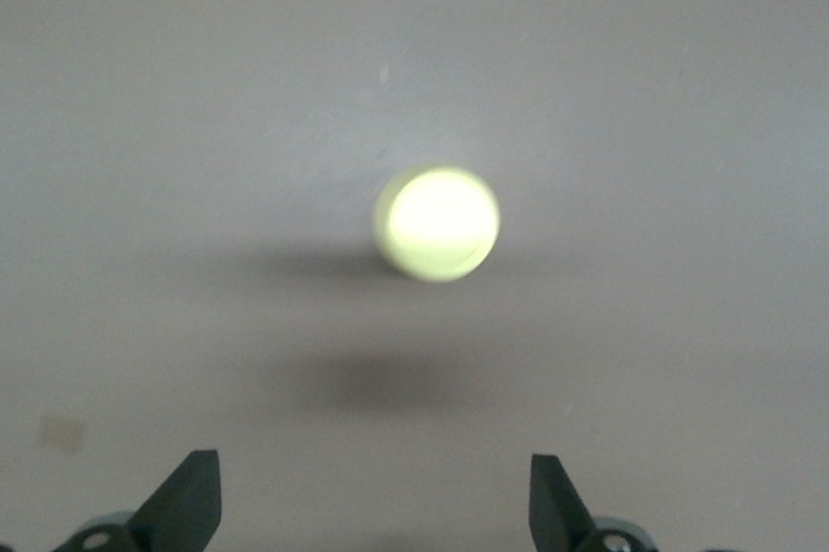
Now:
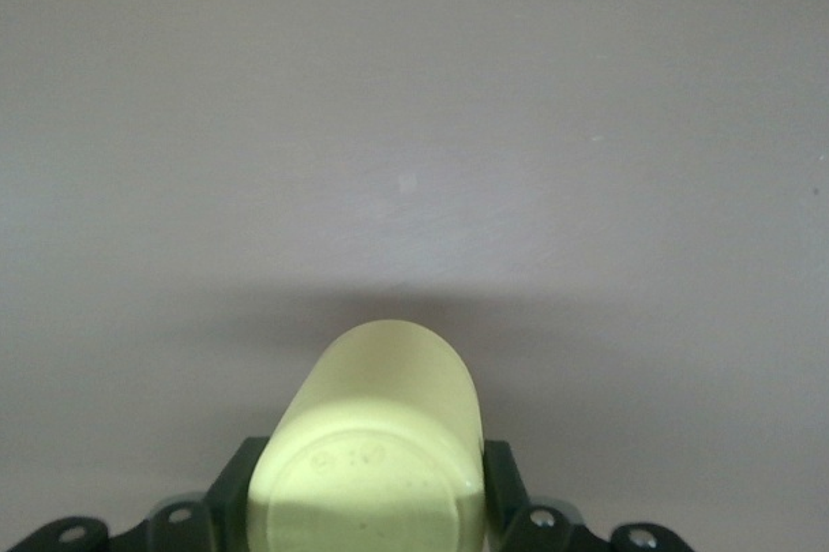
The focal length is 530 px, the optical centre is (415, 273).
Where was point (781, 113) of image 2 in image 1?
[660, 9]
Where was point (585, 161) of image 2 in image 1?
[518, 49]
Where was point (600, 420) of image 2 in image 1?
[533, 241]
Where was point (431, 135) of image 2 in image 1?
[403, 33]
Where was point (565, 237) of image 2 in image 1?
[504, 108]
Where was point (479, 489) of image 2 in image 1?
moved
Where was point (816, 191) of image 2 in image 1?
[683, 68]
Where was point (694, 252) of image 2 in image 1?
[598, 116]
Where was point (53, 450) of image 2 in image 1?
[134, 285]
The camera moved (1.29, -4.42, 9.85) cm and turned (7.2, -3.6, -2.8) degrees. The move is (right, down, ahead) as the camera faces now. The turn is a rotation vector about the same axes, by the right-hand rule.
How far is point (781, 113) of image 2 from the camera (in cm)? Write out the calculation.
In image 1: (660, 9)
Lens distortion: small
Corrected for the turn = (660, 9) rotated by (-7.2, 3.6, 2.8) degrees = (699, 93)
Parallax in x = 699 - 781 = -82 px
Pixels from centre = 699 - 415 = 284 px
Depth = (focal length * move right - pixels from centre * move ahead) / parallax = (530 * 1.29 - 284 * 9.85) / (-82) = (683.7 - 2797.4) / (-82) = -2113.7 / (-82) = 25.8 cm
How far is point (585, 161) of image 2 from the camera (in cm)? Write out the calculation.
In image 1: (518, 49)
Lens distortion: small
Corrected for the turn = (518, 49) rotated by (-7.2, 3.6, 2.8) degrees = (557, 127)
Parallax in y = 127 - 161 = -34 px
Pixels from centre = 127 - 273 = -146 px
Depth = (focal length * move down - pixels from centre * move ahead) / parallax = (530 * (-4.42) - (-146) * 9.85) / (-34) = (-2342.6 - (-1438.1)) / (-34) = -904.5 / (-34) = 26.6 cm
